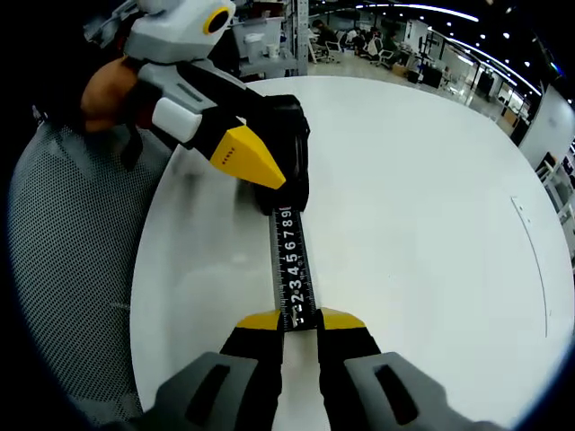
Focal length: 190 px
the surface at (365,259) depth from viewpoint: 14.5 cm.
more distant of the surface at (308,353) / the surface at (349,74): The surface at (349,74).
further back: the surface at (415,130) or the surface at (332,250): The surface at (415,130).
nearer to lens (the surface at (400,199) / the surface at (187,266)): The surface at (187,266).
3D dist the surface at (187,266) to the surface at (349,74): 379.4 cm.
